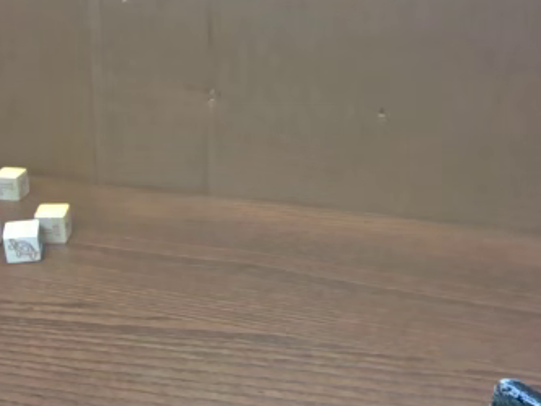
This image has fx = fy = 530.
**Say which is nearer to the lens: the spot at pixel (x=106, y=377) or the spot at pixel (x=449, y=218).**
the spot at pixel (x=106, y=377)

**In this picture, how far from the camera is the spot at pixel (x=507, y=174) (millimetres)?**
585 mm

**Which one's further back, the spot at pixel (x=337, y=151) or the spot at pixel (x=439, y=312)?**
the spot at pixel (x=337, y=151)

